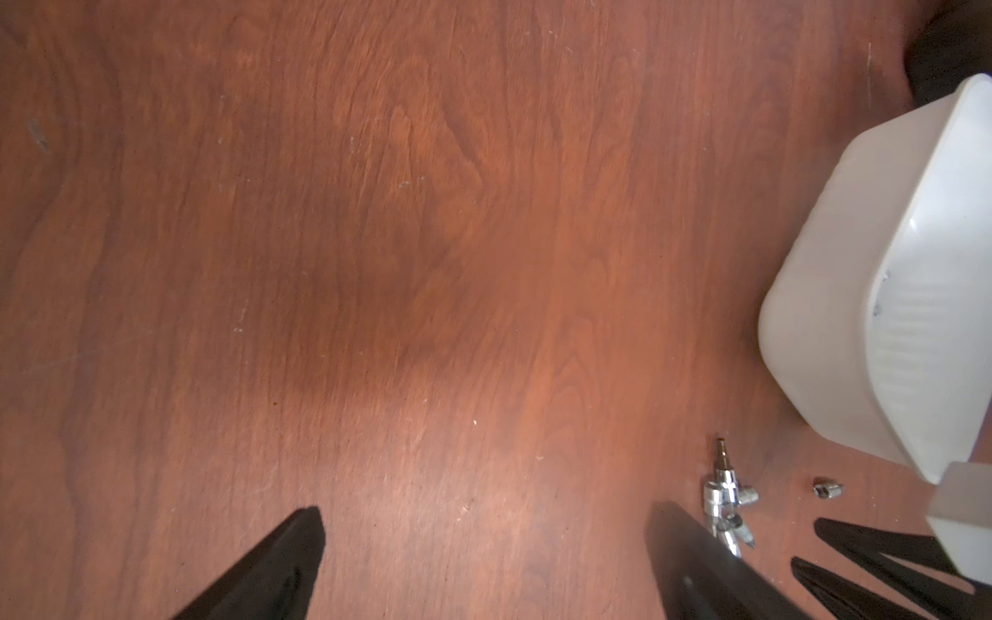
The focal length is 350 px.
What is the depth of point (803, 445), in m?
0.276
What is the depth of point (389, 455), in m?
0.160
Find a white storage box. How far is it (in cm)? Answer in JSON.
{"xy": [863, 390], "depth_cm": 19.6}
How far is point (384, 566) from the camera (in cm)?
16.1
